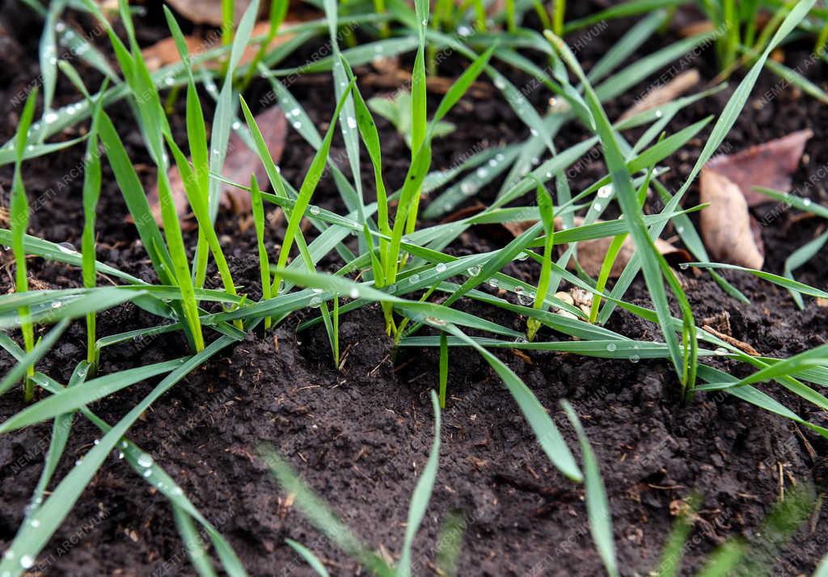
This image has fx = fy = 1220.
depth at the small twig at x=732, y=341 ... 377 millimetres
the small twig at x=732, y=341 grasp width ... 2 millimetres
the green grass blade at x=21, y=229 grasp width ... 4 millimetres
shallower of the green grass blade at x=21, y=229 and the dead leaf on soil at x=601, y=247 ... the green grass blade
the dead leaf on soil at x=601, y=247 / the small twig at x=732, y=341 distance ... 63 millimetres
